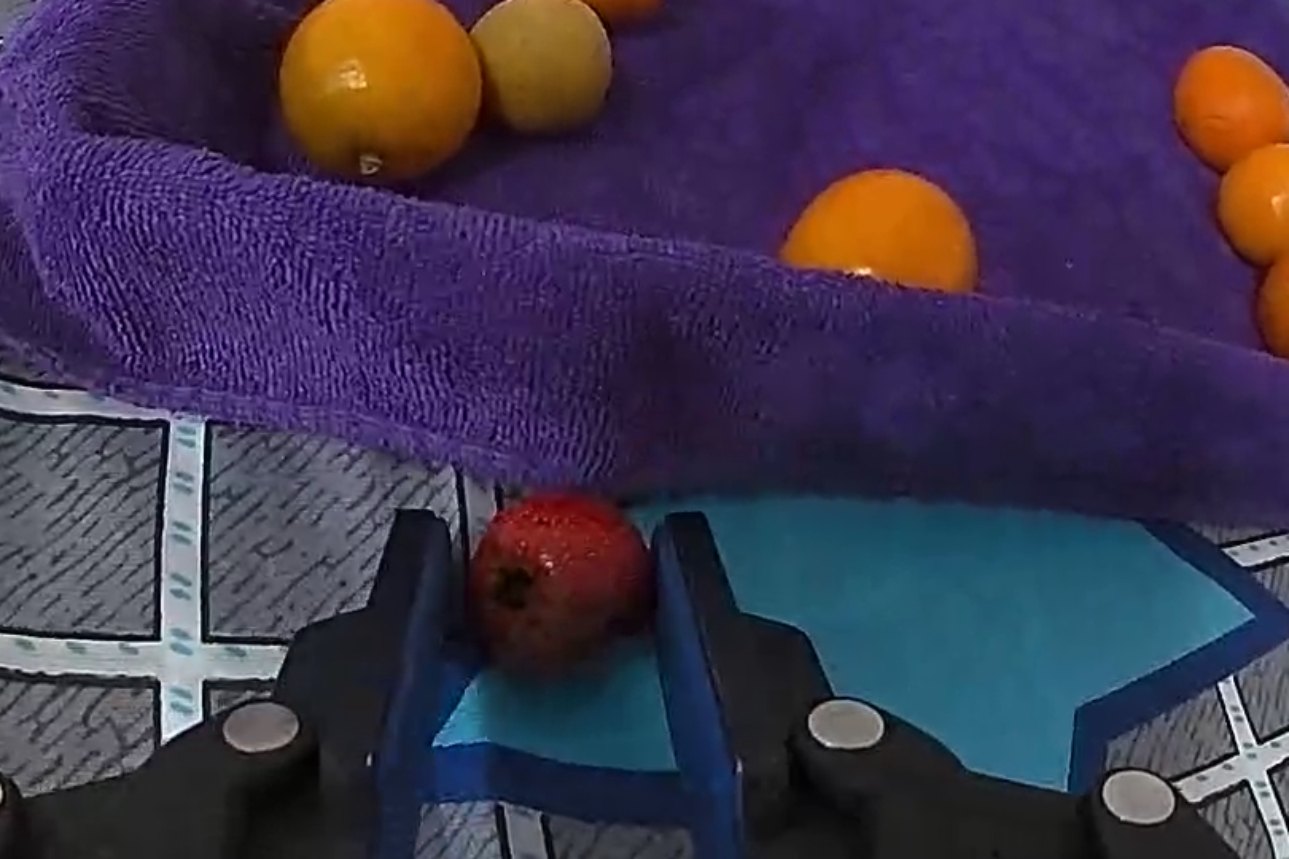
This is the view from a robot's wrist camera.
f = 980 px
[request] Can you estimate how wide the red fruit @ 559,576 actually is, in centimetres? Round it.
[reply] 2 centimetres.
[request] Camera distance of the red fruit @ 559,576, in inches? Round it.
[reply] 4 inches.
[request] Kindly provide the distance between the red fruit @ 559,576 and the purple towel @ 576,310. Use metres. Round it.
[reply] 0.03 metres.
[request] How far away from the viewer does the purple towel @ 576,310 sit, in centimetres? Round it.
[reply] 12 centimetres.
